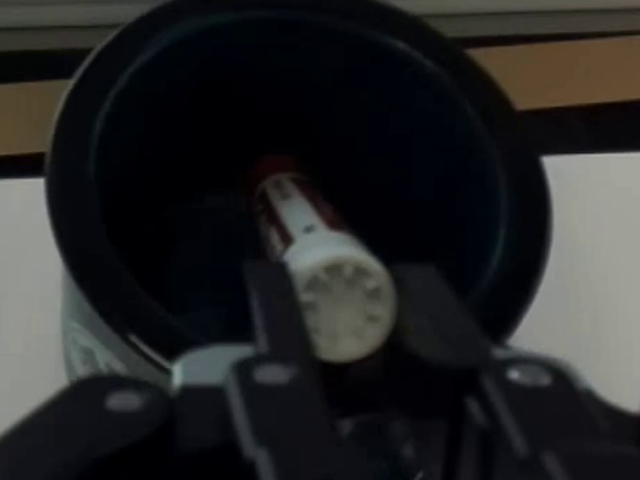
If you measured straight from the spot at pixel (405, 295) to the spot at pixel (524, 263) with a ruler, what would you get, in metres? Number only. 0.050
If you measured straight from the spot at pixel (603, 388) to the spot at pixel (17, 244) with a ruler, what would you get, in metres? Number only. 0.173
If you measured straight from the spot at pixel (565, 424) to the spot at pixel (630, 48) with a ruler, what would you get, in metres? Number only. 1.464
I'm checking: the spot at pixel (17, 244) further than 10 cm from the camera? Yes
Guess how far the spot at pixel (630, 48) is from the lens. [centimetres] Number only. 150.2
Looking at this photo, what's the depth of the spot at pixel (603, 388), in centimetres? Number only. 31.1
